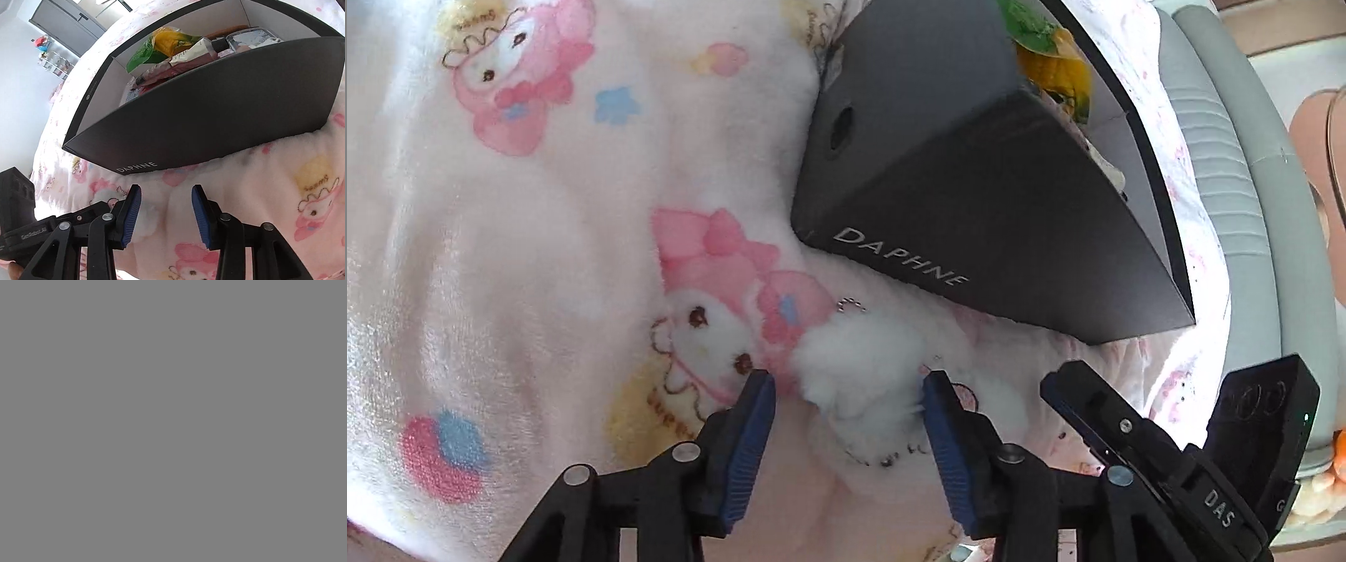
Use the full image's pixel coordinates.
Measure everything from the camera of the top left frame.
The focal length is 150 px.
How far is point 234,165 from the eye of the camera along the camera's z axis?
0.128m

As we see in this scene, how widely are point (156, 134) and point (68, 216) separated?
0.152 m

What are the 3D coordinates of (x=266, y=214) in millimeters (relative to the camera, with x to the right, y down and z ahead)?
(78, 59, 95)

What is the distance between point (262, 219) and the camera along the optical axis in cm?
9.5

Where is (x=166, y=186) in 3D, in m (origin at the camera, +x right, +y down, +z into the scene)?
(-0.006, 0.051, 0.160)

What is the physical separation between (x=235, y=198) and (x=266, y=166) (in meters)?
0.038

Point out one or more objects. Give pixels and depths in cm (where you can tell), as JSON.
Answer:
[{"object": "plush", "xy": [147, 220], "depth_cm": 16.1}, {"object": "box", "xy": [216, 119]}, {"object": "grey cabinet", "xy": [65, 24]}, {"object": "small toy rack", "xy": [53, 63], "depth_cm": 167.6}]

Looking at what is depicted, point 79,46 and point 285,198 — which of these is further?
point 79,46

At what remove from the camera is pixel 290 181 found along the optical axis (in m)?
0.091

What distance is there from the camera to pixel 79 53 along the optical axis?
2.186 meters

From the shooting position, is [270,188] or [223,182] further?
[223,182]

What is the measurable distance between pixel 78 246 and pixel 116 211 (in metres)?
0.036

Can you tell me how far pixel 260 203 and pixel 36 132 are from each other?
8.139 ft

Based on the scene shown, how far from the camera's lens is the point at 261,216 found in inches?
3.80

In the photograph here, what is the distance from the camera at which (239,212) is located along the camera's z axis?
0.107 metres

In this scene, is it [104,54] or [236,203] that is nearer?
[236,203]

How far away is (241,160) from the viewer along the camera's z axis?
0.127 metres

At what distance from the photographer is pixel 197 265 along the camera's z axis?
11.7 centimetres
